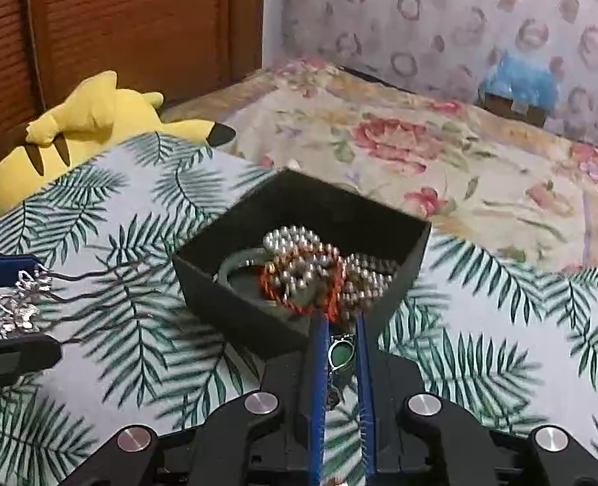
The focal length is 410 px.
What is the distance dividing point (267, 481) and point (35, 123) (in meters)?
0.786

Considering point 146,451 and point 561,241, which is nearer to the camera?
point 146,451

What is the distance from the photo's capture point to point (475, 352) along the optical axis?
0.259m

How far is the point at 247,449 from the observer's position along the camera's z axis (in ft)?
0.232

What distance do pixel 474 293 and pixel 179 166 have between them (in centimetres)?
33.0

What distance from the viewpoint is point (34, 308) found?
178 mm

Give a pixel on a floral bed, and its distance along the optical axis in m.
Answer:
(444, 168), 0.998 m

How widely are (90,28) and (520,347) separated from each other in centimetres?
111.9

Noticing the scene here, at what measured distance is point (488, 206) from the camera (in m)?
0.873

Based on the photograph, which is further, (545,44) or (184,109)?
(545,44)

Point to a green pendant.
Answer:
(342, 352)

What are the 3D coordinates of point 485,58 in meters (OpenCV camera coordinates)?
(0.902, -0.909, 1.712)

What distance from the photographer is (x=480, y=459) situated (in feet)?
0.202

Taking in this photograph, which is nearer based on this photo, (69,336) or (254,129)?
(69,336)

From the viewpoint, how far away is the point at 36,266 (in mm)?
188

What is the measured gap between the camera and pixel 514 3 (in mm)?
1484

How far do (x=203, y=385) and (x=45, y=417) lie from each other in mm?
117

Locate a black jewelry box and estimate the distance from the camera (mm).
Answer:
(237, 300), 231 mm

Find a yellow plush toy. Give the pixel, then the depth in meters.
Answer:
[79, 133], 0.685 meters

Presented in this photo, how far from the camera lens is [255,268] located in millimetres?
311

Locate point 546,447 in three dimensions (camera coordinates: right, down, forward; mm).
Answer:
(46, 40, 60)
